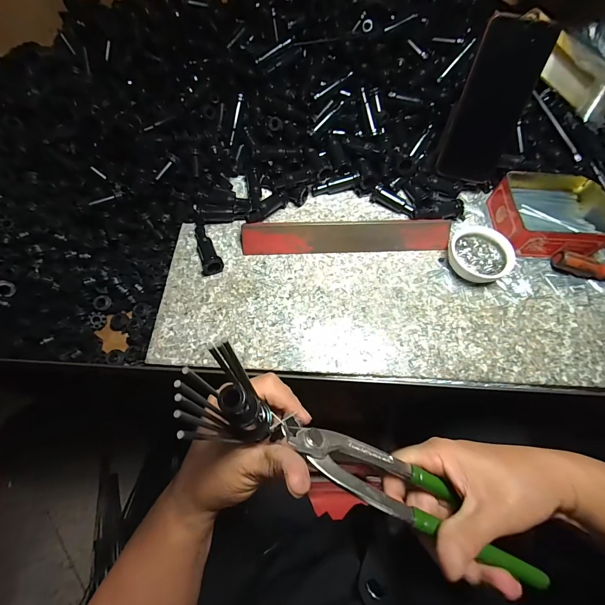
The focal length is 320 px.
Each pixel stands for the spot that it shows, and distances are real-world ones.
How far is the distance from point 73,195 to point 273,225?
0.803 feet

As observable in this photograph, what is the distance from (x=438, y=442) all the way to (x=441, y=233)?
0.877ft

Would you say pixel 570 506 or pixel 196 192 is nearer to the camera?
pixel 570 506

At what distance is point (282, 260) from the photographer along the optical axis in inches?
15.63

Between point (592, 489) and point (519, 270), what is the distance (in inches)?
10.30

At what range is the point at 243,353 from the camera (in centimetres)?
34.2

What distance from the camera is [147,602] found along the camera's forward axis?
21.2 centimetres

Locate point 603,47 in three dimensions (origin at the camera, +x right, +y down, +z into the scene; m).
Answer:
(0.470, -0.399, 0.498)

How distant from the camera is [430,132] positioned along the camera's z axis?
46.5cm

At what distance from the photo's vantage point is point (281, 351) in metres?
0.34

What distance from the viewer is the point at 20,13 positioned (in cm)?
45.5

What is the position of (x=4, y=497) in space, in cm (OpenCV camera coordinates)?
(-89.4, 58.5, 95.5)

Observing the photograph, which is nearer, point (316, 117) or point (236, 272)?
point (236, 272)

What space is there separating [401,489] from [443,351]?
6.52 inches

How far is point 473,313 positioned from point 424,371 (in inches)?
3.89

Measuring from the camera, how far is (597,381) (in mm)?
341

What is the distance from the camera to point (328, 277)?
0.39m

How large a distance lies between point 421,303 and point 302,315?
5.61 inches

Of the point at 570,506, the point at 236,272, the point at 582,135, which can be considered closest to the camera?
the point at 570,506

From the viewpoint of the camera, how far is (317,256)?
1.318 ft

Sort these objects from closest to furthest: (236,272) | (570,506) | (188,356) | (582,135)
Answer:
(570,506) → (188,356) → (236,272) → (582,135)

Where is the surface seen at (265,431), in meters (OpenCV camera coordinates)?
(-0.023, 0.080, 0.198)

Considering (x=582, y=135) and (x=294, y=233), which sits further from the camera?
(x=582, y=135)
